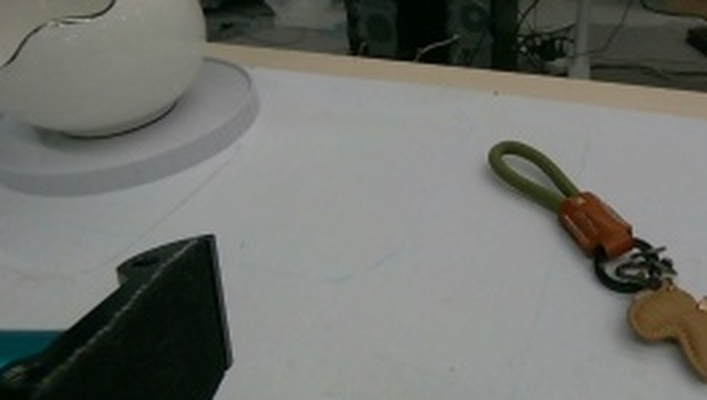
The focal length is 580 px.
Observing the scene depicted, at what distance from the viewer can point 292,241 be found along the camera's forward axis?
0.293m

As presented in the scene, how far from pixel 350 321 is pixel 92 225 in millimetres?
164

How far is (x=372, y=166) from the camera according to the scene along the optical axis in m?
0.339

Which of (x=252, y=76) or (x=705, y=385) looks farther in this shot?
(x=252, y=76)

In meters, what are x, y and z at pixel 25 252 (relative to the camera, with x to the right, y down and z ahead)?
(-0.163, 0.027, 0.316)

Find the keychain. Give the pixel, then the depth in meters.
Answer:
(633,265), 0.235 meters

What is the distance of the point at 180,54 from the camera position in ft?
1.195

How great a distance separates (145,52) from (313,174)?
11.3 centimetres

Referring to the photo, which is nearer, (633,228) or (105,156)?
(633,228)

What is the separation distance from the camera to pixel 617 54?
193.1cm

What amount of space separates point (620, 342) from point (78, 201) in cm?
29.6

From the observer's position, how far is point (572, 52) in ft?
5.744

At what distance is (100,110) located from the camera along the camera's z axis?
35.1cm

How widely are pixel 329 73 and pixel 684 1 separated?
7.062ft

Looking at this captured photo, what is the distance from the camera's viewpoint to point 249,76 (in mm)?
432

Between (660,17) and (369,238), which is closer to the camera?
(369,238)

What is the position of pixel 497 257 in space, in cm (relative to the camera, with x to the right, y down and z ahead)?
(6.7, 2.7, 26.2)

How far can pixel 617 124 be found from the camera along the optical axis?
343mm
